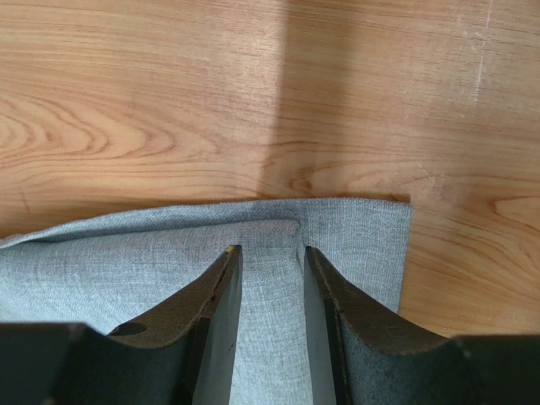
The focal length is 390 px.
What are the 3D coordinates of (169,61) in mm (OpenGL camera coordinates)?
(-35, 49, -136)

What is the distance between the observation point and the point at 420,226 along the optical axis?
0.16 metres

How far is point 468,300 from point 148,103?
162 mm

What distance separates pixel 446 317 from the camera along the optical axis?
0.602 ft

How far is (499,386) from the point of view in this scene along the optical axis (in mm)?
30

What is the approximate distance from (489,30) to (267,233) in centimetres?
10.3

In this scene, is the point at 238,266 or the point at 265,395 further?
the point at 265,395

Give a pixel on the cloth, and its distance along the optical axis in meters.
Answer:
(112, 266), 0.177 meters

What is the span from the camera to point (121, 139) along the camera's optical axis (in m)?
0.16

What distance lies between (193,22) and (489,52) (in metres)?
0.09

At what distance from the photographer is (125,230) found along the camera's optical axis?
18.3 centimetres

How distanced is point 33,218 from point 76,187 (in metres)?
0.04

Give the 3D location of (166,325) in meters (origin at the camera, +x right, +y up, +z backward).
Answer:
(-0.020, -0.024, -0.076)

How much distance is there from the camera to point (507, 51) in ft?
0.38

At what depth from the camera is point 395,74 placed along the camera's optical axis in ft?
0.41

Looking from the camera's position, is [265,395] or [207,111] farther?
[265,395]

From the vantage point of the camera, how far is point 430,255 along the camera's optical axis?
0.16 meters

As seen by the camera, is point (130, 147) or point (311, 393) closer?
point (130, 147)
